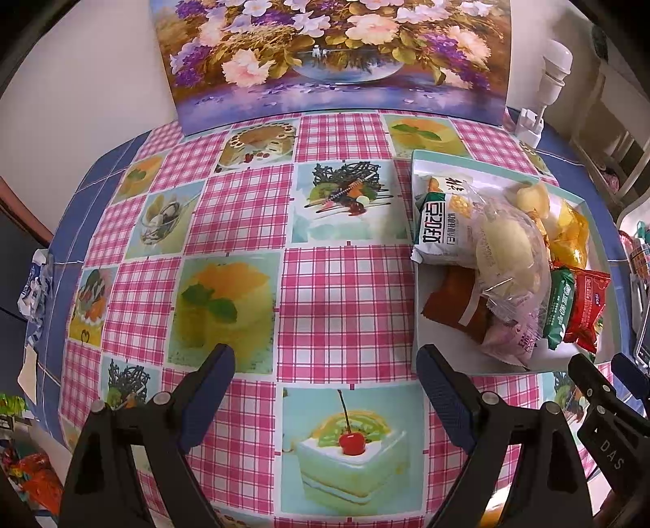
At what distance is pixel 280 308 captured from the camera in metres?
0.22

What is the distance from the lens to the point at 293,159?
0.29 metres

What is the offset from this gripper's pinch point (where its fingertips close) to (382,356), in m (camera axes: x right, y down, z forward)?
(0.048, 0.028, 0.061)

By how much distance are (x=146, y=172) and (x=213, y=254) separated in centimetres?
28.7

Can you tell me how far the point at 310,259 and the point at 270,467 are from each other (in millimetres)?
191

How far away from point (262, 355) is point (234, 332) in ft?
0.12

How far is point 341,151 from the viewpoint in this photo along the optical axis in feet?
0.96

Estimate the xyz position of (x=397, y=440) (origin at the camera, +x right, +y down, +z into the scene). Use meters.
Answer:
(0.057, 0.127, 0.161)

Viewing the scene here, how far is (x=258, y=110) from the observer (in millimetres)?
341

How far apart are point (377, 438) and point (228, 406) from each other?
0.13 metres

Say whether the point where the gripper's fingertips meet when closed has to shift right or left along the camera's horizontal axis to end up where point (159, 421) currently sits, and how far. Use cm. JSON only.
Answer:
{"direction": "left", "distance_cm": 5.1}

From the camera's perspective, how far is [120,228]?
0.960ft

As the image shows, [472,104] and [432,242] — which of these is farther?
[472,104]

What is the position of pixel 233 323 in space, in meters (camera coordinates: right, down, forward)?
(-0.083, 0.041, 0.215)

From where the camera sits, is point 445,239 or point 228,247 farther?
point 228,247

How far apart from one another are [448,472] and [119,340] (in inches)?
14.52

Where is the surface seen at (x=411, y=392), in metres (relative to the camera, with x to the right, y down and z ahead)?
(0.070, 0.091, 0.176)

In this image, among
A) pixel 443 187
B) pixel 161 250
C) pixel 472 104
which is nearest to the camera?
pixel 443 187

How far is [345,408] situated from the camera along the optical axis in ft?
0.58

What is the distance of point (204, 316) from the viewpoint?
22.1 cm

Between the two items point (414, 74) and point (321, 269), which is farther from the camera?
point (414, 74)

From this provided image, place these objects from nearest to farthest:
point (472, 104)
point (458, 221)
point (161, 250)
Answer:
point (458, 221) < point (161, 250) < point (472, 104)

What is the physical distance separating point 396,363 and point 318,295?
8.9cm

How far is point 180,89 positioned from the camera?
29.2cm

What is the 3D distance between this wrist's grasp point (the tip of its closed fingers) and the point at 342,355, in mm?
72

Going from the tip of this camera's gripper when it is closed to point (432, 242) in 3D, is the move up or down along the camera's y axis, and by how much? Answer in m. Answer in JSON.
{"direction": "up", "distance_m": 0.062}

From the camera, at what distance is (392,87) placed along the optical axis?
0.977 feet
